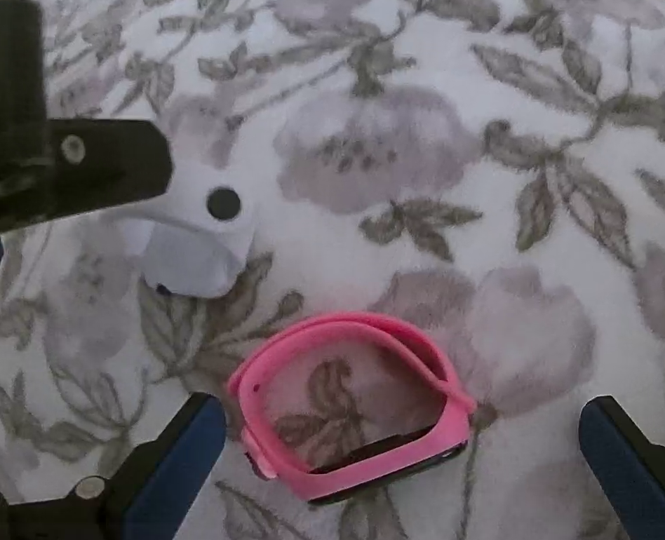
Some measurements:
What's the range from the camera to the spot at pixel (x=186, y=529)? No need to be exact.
Estimated at 12 centimeters.
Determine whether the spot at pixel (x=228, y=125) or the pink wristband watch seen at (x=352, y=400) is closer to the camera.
The pink wristband watch seen at (x=352, y=400).
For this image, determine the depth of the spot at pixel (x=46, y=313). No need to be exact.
It's 17 centimeters away.
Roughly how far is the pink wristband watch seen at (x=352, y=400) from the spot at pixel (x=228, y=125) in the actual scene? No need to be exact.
Roughly 13 centimeters.
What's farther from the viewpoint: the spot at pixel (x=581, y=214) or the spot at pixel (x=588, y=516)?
The spot at pixel (x=581, y=214) is further.
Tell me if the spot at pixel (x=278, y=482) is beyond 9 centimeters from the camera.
Yep.
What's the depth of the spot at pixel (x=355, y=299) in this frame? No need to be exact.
About 14 centimeters from the camera.
